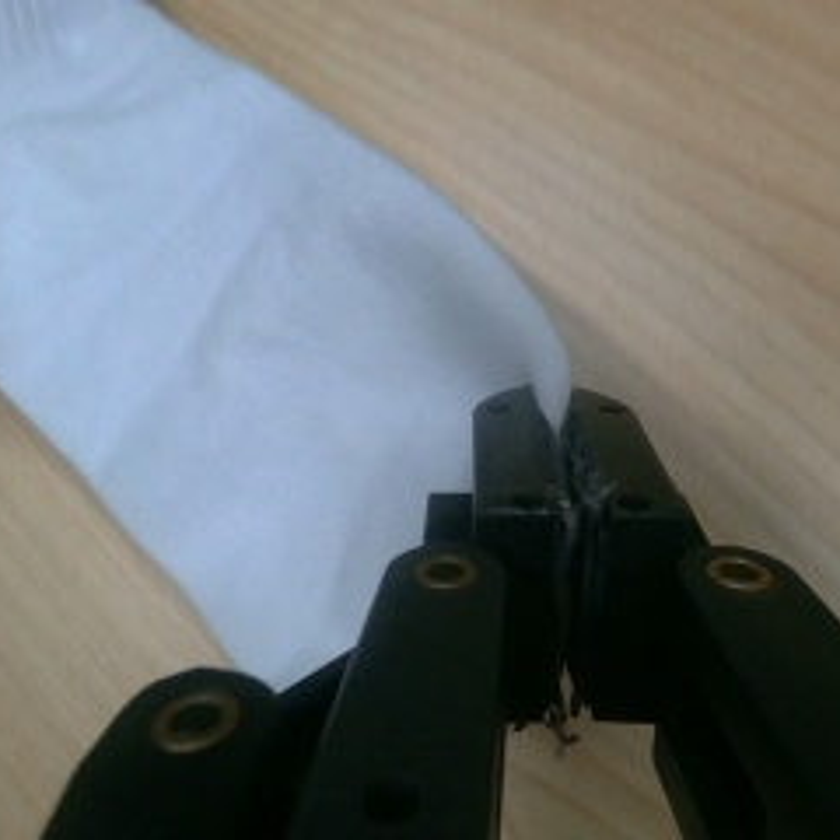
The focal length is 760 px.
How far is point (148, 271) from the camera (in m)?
0.167
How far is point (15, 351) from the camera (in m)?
0.166
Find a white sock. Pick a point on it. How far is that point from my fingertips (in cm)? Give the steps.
Where the fingertips would meet: at (531, 463), depth ~ 11.2 cm
White sock: at (222, 295), depth ~ 16.3 cm
Forward = object depth - fingertip depth = 16.3 - 11.2 = 5.1 cm
Right of the fingertips ~ -6.2 cm
Down from the fingertips ~ -3.3 cm
Straight-line distance = sqrt(forward**2 + right**2 + down**2) = sqrt(5.1**2 + (-6.2)**2 + (-3.3)**2) = 8.7 cm
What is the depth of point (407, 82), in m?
0.178
